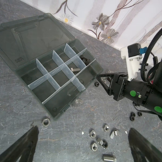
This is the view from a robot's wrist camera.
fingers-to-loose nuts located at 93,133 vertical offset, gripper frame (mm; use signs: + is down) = 248
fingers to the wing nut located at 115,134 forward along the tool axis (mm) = 183
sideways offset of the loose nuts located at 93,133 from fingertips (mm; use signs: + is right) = 42
